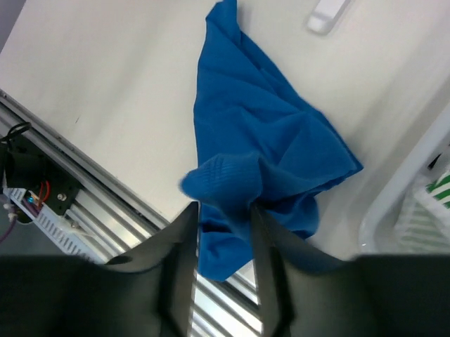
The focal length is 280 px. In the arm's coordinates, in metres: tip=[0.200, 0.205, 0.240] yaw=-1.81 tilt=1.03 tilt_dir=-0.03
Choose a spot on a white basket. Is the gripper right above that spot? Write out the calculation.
White basket: at (401, 190)
Spot straight below the gripper: (224, 207)
Offset right in the picture ≈ 0.114 m
Offset up in the picture ≈ 0.011 m
Picture right, in the arm's axes = (cos(yaw), sin(yaw)) = (cos(-1.81), sin(-1.81)) = (-0.237, -0.972)
Picture up, in the arm's axes = (-sin(yaw), cos(yaw)) = (0.972, -0.237)
Move = offset right × picture right + offset up × picture up = 0.114 × (-0.237, -0.972) + 0.011 × (0.972, -0.237) = (-0.016, -0.113) m
Target = tip + move = (0.200, 0.205) + (-0.016, -0.113) = (0.184, 0.092) m
Distance to move = √((-0.016)² + (-0.113)²) = 0.114 m
Lined up (within 0.02 m)? 0.114 ≥ 0.02, so no
